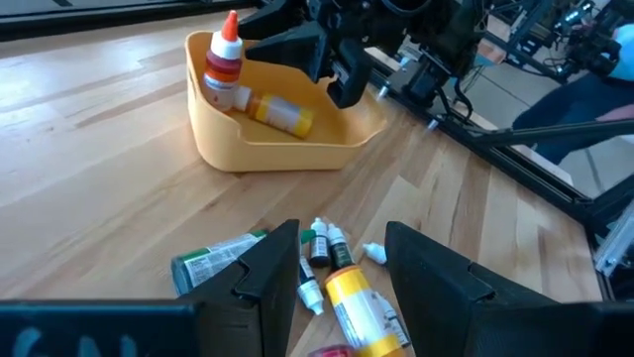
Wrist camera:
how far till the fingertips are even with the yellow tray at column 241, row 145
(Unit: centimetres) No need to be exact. About 19 centimetres
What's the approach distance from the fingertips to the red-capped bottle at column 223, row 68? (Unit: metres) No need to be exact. About 0.24 metres
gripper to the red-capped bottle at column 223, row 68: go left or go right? Left
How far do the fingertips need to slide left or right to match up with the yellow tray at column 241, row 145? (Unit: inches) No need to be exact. Left: 3 inches
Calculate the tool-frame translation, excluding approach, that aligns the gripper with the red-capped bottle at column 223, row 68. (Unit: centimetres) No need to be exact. Left: 11 centimetres; up: 5 centimetres
